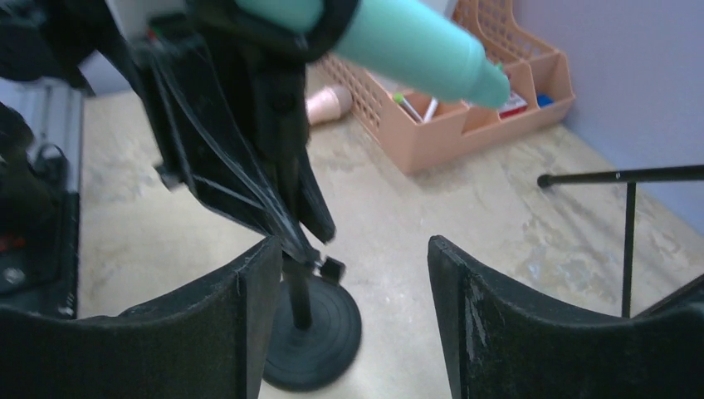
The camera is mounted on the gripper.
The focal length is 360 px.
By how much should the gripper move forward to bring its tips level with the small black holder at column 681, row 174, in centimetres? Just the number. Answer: 11.0
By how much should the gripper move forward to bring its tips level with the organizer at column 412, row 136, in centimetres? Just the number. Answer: 26.1
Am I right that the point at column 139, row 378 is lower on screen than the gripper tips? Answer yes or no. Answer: Yes
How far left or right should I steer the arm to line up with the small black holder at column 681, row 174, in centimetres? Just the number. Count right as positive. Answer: 25.2
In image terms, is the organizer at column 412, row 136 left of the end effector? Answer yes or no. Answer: No
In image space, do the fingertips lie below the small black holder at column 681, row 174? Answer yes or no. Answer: Yes
